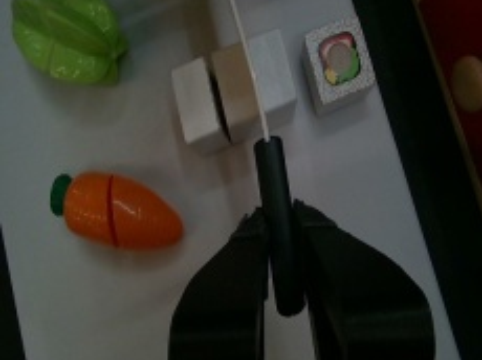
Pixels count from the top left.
the carrot seen at (114, 210) estimated length (mm): 107
3D dist the carrot seen at (114, 210) to the green vegetable seen at (68, 32) (mm): 111
depth at the carrot seen at (114, 210) (mm): 242
